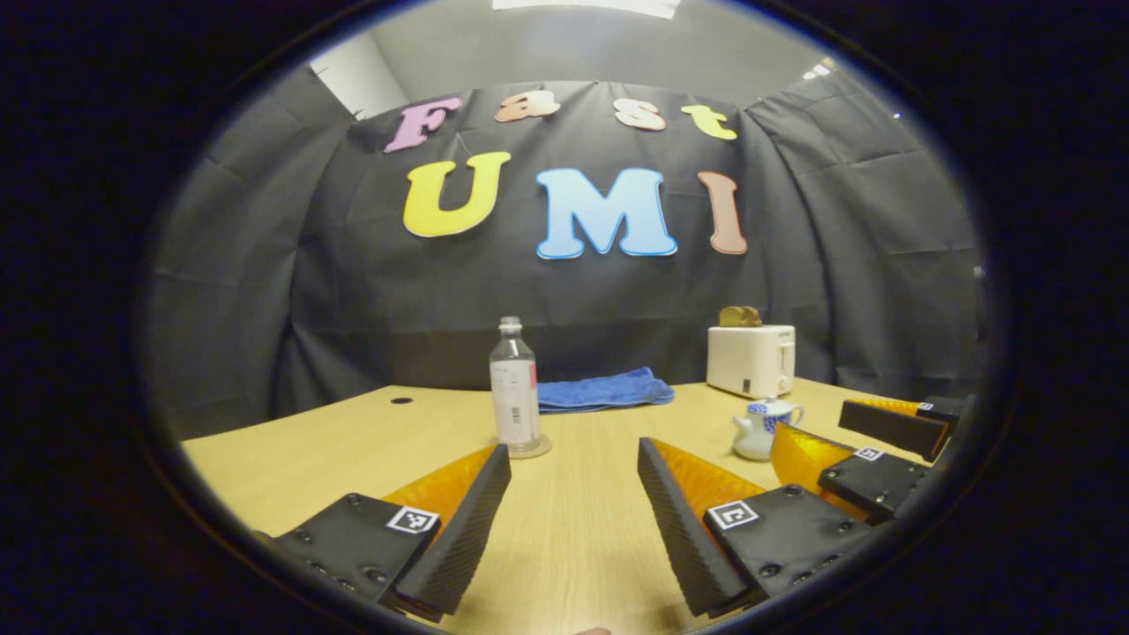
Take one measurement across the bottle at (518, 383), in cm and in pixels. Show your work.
Actual size ≈ 6.0 cm
Opposite edges: (491, 385), (535, 382)
Apparent size = sqrt((535 - 491)^2 + (385 - 382)^2) = 44 px
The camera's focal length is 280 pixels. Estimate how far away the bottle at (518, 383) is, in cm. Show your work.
Depth = focal length * actual size / apparent size = 280 * 6.0 / 44 = 38.2 cm
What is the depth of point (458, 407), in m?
0.578
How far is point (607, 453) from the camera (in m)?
0.345
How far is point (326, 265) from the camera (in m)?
0.735
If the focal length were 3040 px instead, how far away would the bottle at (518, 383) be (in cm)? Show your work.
Depth = focal length * actual size / apparent size = 3040 * 6.0 / 44 = 414.5 cm
